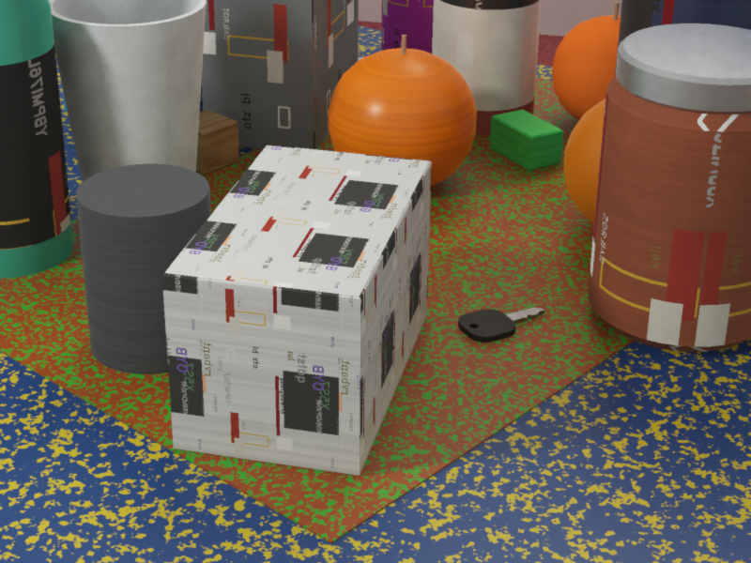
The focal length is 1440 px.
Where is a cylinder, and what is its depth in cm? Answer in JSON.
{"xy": [135, 256], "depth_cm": 57.0}
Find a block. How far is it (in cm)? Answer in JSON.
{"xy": [526, 140], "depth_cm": 78.4}
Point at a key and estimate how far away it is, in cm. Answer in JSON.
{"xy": [494, 323], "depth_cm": 63.1}
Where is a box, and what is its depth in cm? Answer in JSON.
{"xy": [298, 308], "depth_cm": 50.5}
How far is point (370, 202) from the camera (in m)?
0.57
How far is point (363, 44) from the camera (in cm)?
98.4
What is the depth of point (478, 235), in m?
0.72
